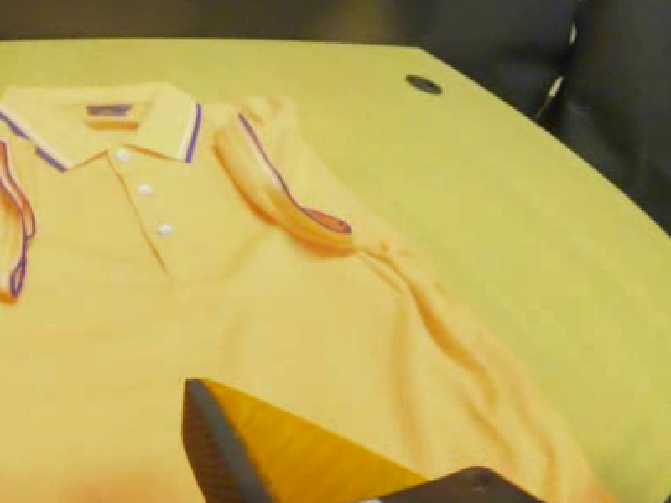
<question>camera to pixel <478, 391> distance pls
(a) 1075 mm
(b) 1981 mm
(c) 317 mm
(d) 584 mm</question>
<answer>(c) 317 mm</answer>
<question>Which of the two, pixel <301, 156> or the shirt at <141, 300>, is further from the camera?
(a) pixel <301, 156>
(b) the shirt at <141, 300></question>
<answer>(a) pixel <301, 156></answer>
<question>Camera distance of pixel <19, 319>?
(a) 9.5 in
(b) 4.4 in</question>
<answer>(a) 9.5 in</answer>
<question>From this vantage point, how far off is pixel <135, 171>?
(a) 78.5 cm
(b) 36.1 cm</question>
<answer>(b) 36.1 cm</answer>
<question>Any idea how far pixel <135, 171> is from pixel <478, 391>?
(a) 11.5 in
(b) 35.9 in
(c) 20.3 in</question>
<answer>(a) 11.5 in</answer>
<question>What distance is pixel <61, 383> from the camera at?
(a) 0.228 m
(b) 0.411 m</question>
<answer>(a) 0.228 m</answer>
